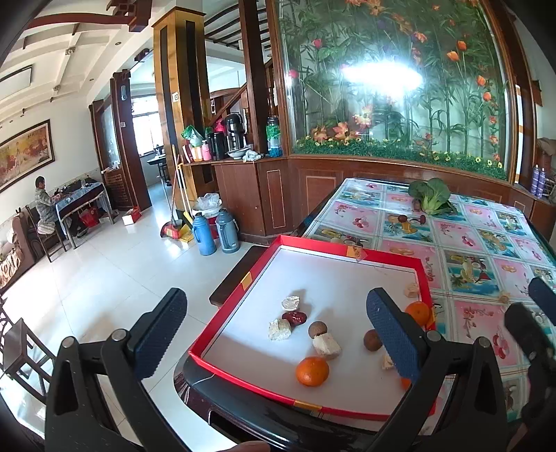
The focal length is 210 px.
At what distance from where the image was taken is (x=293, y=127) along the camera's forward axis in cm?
146.4

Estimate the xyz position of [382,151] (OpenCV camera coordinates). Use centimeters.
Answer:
(73.0, -53.0, 126.5)

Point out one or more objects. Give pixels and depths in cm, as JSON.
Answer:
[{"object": "pale chunk", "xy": [279, 330], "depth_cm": 21.8}]

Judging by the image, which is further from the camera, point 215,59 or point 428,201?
point 215,59

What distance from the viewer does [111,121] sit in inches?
104.09

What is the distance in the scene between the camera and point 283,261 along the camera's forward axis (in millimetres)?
363

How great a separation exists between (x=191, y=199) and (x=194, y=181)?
198 millimetres

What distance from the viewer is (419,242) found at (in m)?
0.387

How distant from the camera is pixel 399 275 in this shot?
1.010ft

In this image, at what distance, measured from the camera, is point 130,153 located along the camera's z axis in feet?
8.787

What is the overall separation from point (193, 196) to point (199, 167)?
0.303 m

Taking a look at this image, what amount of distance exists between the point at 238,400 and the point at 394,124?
1558 millimetres

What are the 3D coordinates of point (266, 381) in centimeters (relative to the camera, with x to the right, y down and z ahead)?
(-1.0, 15.9, 18.2)

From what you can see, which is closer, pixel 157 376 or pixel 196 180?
pixel 157 376

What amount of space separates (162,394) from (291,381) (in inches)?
38.78

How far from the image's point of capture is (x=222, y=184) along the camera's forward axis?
5.649ft

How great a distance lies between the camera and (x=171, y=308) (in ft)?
0.269

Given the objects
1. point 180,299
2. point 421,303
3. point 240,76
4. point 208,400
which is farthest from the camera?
point 240,76
